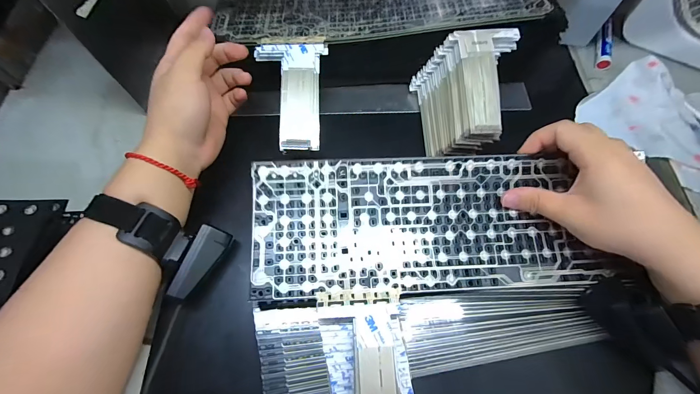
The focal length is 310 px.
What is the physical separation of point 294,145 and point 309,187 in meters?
0.06

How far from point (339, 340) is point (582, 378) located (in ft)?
0.69

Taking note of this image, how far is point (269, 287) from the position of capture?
0.850 feet

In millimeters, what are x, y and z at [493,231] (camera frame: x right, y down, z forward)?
(130, 31, 285)

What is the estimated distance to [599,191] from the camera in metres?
0.24

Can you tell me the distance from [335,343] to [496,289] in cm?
14.5

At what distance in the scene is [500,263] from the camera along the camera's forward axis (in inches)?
10.92

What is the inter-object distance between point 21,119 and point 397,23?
46.5 cm

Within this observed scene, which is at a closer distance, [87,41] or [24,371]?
[24,371]

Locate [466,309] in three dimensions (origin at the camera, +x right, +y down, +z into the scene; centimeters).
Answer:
(10.2, 9.9, 27.5)

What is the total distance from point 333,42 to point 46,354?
0.36 metres

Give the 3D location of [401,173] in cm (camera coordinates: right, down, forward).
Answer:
(4.7, -2.1, 28.9)

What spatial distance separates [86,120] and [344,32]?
13.07 inches

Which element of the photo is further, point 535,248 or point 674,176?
point 674,176

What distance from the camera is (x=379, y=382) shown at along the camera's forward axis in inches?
9.24

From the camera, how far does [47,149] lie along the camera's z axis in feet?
1.18

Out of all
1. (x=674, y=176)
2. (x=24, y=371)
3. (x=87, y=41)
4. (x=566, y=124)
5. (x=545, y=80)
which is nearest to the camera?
(x=24, y=371)

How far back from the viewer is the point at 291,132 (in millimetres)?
320

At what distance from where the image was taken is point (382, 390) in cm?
23.3

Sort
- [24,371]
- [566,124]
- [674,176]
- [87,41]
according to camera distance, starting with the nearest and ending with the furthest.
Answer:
[24,371]
[566,124]
[87,41]
[674,176]

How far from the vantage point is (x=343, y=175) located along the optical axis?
0.938ft

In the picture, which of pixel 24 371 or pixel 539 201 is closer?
pixel 24 371

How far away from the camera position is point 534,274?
276 mm
